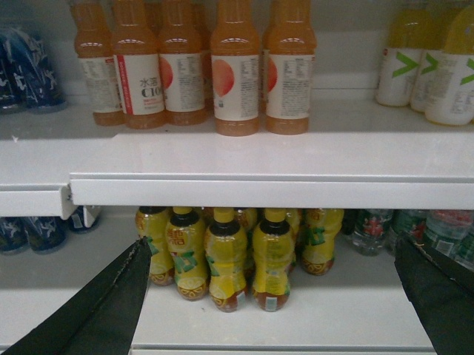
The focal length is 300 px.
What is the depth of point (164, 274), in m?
0.540
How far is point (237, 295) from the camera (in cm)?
48.9
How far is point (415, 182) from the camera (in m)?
0.307
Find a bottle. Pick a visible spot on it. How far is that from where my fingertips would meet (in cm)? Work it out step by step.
Where the fingertips would meet: pixel (268, 251), depth ≈ 10.0 cm
Bottle: pixel (234, 38), depth ≈ 36.0 cm
Forward = object depth − fingertip depth = 36.0 − 10.0 = 26.0 cm
Right of the fingertips ≈ -1.8 cm
Down from the fingertips ≈ -19.9 cm
Total distance = √(forward² + right² + down²) = √(26.0² + (-1.8)² + (-19.9)²) = 32.8 cm
